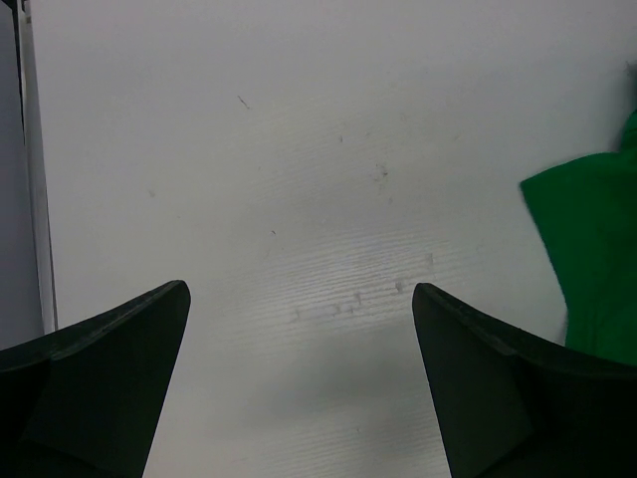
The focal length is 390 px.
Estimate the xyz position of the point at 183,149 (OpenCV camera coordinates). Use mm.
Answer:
(-110, -80, 327)

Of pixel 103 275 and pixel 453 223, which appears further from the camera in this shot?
pixel 103 275

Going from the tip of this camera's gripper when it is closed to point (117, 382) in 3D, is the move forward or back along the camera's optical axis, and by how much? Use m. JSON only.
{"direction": "back", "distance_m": 0.052}

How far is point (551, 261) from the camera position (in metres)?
0.261

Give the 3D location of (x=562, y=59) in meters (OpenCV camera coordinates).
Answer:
(0.184, -0.138, 0.285)

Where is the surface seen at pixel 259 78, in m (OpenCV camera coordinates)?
(-0.046, -0.141, 0.327)

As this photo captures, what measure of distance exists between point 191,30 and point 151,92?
0.067 m

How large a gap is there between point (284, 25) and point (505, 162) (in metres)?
0.216

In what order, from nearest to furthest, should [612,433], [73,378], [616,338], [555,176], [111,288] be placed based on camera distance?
1. [612,433]
2. [73,378]
3. [616,338]
4. [555,176]
5. [111,288]

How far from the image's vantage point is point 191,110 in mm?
332

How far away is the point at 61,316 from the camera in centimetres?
31.8

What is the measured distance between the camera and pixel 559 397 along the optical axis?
0.061 metres

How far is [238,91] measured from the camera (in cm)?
32.8

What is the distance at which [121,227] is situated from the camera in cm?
32.4

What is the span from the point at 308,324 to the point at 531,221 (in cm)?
17.3

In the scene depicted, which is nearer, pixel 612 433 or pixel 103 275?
pixel 612 433

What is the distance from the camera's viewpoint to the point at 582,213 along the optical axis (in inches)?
10.29

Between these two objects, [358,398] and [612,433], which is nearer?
[612,433]

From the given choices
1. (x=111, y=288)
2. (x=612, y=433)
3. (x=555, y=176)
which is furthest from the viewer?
(x=111, y=288)

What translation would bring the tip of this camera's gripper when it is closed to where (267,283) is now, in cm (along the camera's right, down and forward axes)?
(-3.0, 1.2, 14.4)

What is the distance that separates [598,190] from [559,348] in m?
0.234

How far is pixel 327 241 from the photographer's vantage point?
0.291m

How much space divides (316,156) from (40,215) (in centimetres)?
26.1

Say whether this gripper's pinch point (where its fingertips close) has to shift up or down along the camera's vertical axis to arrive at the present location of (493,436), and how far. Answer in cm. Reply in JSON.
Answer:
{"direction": "down", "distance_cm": 2.5}

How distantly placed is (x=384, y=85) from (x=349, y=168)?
0.074 metres

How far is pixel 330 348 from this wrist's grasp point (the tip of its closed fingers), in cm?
14.0

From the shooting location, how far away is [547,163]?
273 millimetres
